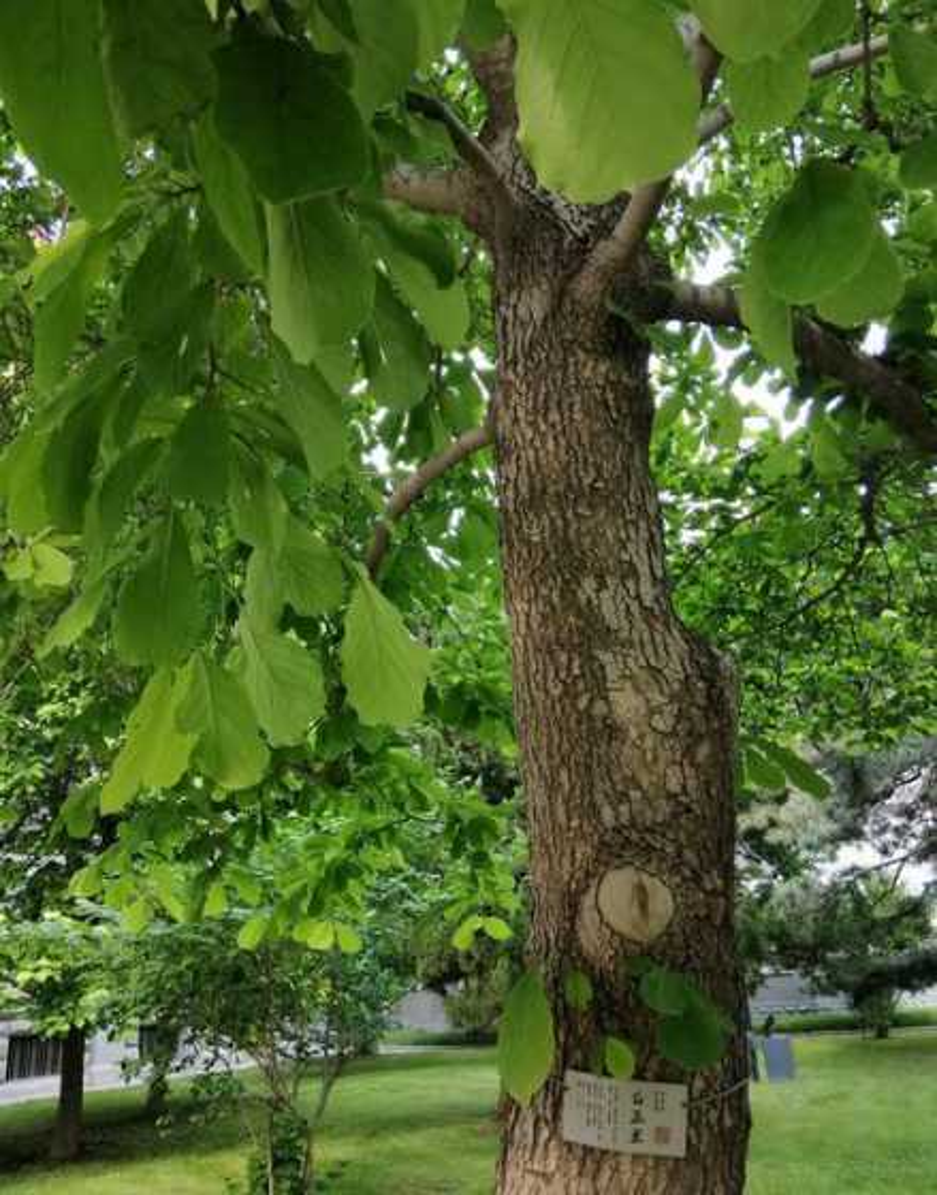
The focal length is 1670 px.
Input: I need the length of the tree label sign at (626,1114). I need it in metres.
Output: 0.17 metres.
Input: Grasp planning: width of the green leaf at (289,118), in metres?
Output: 0.10 metres.
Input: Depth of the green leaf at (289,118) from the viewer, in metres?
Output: 1.30 metres.
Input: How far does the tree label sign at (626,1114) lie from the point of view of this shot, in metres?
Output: 2.23 metres.
